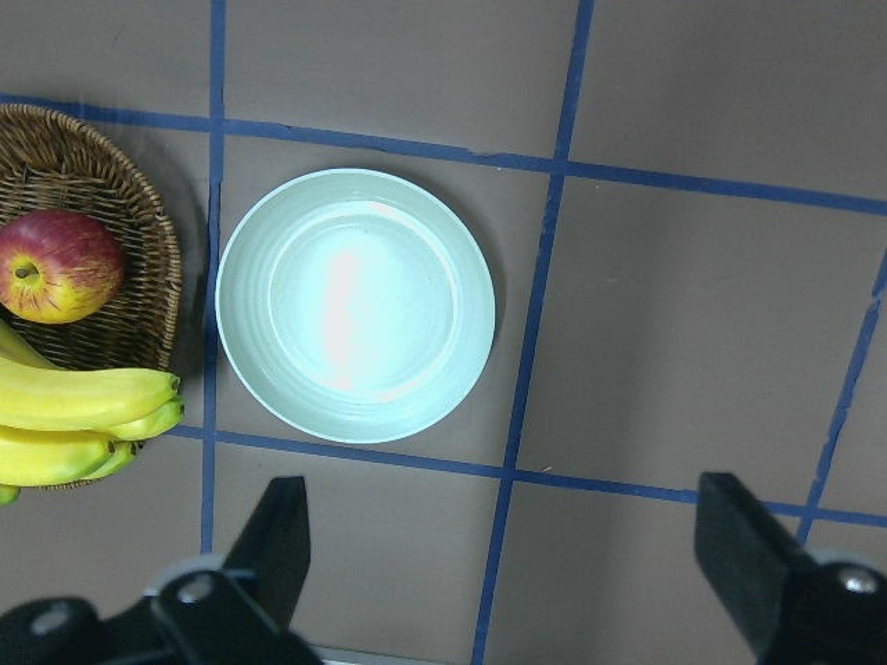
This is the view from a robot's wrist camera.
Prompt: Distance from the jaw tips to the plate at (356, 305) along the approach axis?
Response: 315 mm

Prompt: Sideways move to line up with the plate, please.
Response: left 90 mm

